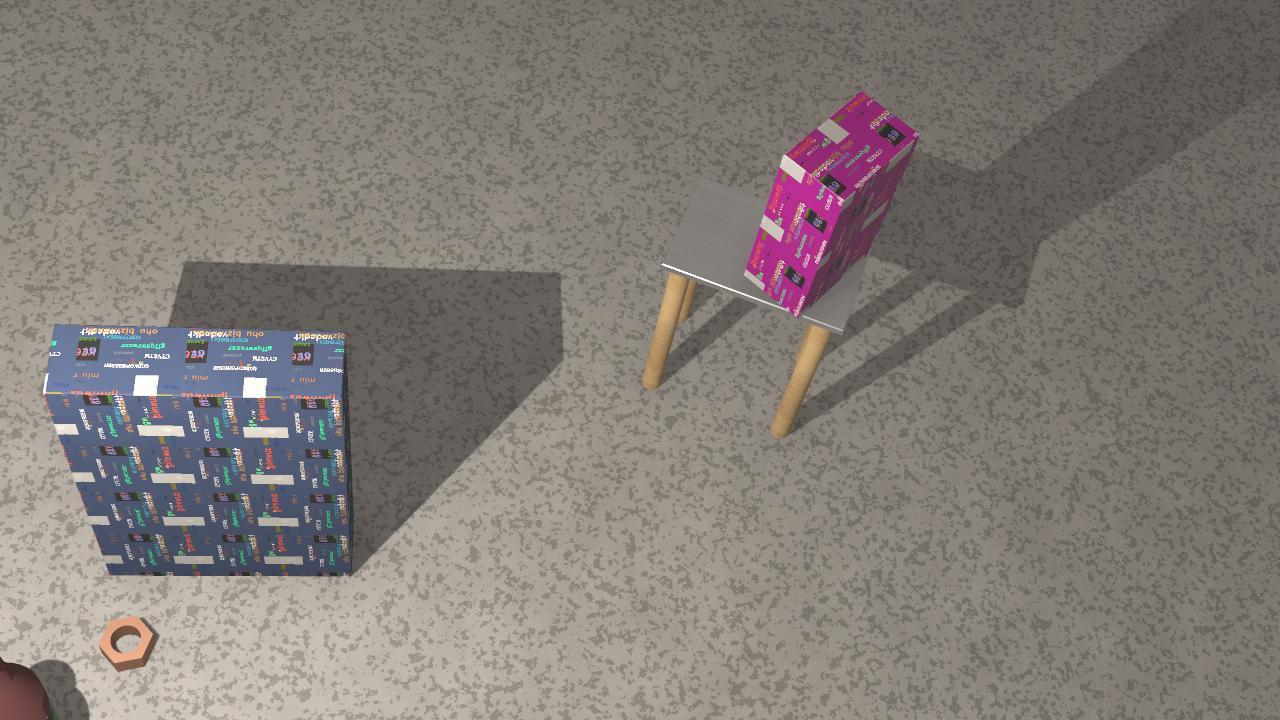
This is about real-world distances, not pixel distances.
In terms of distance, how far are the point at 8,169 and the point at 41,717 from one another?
645 mm

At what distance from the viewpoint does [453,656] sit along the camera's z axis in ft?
4.469

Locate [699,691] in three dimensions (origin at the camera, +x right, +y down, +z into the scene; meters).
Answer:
(0.053, 0.293, 1.376)

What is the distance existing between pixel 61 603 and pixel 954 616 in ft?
2.619

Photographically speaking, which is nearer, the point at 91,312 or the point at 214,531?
the point at 214,531

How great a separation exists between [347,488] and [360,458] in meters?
0.196

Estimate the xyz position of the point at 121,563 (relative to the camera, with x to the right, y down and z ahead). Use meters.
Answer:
(-0.446, 0.175, 1.339)

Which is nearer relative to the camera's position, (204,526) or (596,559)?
(204,526)

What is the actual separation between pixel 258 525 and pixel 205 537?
5.1 centimetres

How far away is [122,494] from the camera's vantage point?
4.042ft

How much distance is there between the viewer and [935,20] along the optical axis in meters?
1.864

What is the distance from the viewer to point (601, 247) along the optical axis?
5.311ft

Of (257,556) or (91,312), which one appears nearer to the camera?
(257,556)

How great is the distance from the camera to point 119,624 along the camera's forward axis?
1.316 meters

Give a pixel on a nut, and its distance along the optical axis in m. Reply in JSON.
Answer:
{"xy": [120, 631], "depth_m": 1.322}

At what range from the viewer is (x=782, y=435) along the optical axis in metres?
1.521

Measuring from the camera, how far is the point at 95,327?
3.708 ft

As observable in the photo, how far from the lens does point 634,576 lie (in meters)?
1.426
